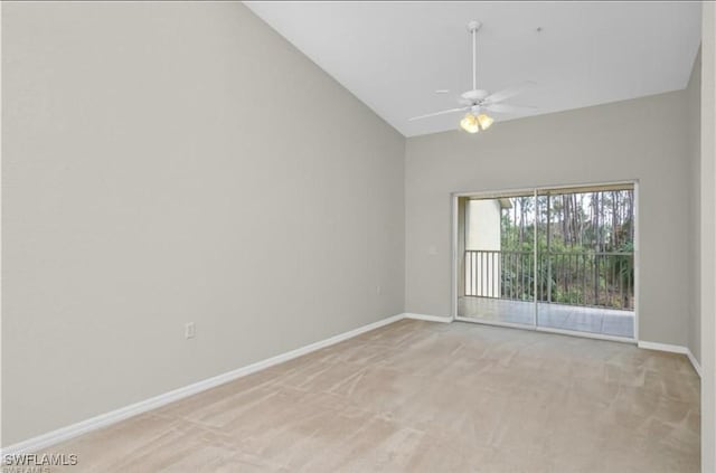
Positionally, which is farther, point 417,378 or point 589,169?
point 589,169

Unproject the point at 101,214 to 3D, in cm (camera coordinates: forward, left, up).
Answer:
(264, 181, 16)

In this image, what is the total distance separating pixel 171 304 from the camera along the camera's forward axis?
3.08 meters

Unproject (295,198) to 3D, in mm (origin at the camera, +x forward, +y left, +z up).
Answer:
(4270, 707, 433)

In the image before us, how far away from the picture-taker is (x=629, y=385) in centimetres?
345

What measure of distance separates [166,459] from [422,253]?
4723mm

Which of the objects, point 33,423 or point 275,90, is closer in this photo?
point 33,423

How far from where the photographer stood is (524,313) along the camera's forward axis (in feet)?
19.6

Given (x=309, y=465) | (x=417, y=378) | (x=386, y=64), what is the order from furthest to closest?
1. (x=386, y=64)
2. (x=417, y=378)
3. (x=309, y=465)

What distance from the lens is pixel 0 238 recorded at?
7.20 feet

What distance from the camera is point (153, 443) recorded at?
95.4 inches

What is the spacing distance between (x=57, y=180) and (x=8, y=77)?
626mm

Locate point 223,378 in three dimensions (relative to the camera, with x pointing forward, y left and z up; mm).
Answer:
(3469, 1247, -1314)

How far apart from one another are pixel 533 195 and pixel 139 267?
202 inches

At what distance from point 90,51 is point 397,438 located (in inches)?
132

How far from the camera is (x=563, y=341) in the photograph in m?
4.92

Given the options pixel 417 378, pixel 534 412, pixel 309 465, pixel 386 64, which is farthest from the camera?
pixel 386 64

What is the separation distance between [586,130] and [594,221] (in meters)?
1.26

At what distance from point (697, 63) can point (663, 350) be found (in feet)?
10.5

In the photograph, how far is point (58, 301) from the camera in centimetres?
243

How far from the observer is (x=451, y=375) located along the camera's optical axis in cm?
370

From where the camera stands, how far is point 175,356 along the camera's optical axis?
311 centimetres

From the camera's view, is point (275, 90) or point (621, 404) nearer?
point (621, 404)
